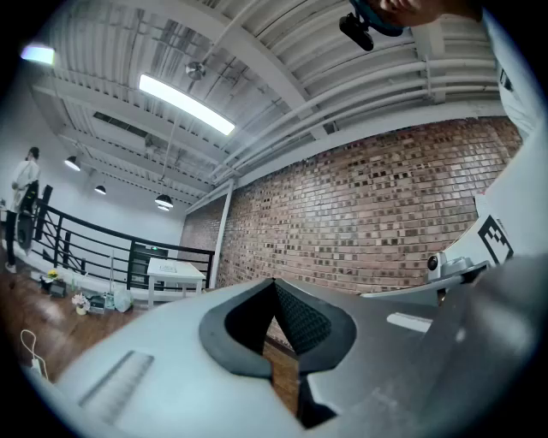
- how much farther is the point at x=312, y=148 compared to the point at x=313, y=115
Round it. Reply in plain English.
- Close to 0.4 m.
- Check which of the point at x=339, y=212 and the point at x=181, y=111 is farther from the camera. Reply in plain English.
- The point at x=181, y=111 is further away.
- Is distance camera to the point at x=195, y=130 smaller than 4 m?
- Yes
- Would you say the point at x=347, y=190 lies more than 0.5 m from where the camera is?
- Yes
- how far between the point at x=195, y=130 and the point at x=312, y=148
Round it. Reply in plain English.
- The distance is about 2.2 m.
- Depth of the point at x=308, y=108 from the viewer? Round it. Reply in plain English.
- 1.2 m, roughly.
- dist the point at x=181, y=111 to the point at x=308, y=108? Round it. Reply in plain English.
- Just about 2.0 m.
